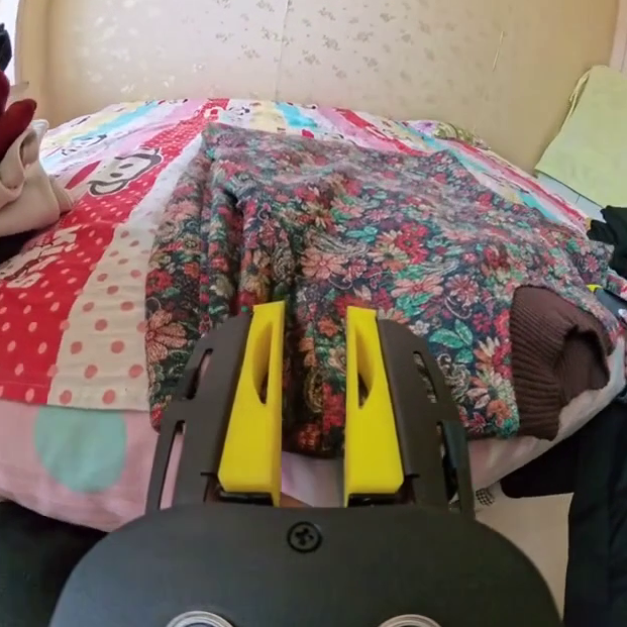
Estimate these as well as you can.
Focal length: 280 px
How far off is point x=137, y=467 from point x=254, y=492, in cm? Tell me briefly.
Straight line: 9.9 centimeters.
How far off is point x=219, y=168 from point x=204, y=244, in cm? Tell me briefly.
Straight line: 12.4 centimeters.
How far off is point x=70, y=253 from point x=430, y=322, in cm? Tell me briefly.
Straight line: 30.5 centimeters.
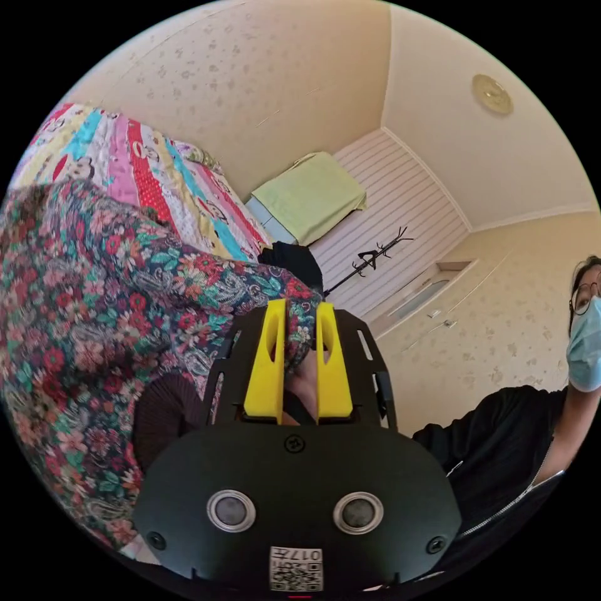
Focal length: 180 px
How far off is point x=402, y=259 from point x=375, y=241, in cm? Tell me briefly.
Straight line: 37.9 centimeters.
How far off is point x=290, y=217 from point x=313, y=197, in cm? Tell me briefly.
Straight line: 32.9 centimeters.
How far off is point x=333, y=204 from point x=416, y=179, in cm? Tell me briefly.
Straight line: 122.3 centimeters.
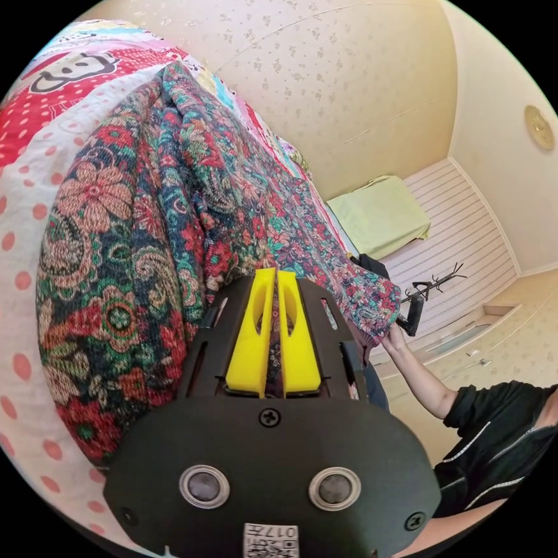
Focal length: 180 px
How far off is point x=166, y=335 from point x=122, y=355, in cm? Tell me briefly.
Straight line: 2.1 centimeters.
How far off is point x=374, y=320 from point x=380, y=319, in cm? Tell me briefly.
Straight line: 1.4 centimeters.
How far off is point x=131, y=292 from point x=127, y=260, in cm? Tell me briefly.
Straight line: 1.3 centimeters.
